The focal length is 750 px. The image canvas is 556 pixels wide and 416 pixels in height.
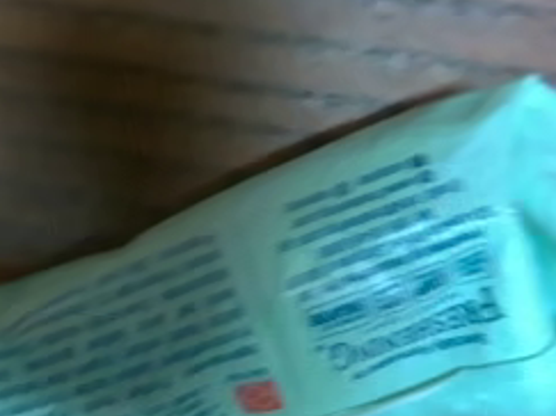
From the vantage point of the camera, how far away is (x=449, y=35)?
0.377ft

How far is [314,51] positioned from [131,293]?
0.152ft

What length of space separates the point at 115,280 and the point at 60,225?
0.088 ft

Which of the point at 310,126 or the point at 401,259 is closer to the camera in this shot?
the point at 401,259

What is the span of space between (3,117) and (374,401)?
67 mm

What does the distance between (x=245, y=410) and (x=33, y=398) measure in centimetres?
2.7

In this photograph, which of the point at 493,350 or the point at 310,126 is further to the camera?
the point at 310,126

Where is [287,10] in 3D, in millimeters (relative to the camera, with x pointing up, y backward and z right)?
(28, -112, 1)

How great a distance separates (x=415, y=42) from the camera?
0.375ft

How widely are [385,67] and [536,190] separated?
0.031 m

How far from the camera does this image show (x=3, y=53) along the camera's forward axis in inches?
4.27

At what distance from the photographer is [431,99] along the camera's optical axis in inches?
4.57

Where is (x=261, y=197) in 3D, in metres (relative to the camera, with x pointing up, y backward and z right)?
(0.001, -0.093, -0.002)

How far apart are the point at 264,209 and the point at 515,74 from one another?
0.046 metres

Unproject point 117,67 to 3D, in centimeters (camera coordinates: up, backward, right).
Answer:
(2.1, -11.1, -2.4)

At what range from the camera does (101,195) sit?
4.45 inches

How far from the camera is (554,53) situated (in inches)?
4.59

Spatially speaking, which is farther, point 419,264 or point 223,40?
point 223,40

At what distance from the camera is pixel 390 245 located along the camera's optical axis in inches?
3.58

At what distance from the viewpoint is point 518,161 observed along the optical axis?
9.4cm

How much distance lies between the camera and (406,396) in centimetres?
9.3
